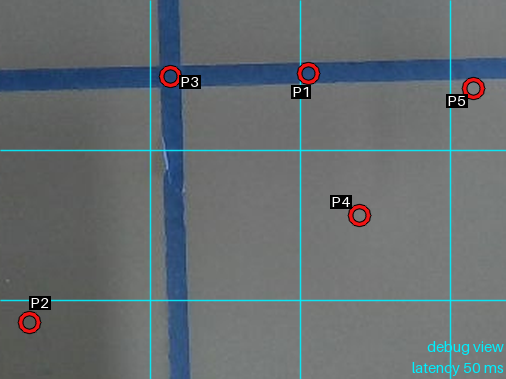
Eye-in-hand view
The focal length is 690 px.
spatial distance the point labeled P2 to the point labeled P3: 5 inches.
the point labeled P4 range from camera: 13 inches.
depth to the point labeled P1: 13 inches.
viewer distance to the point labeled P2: 13 inches.
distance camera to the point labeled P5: 13 inches.
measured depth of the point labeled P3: 13 inches.
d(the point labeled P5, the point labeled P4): 3 inches.
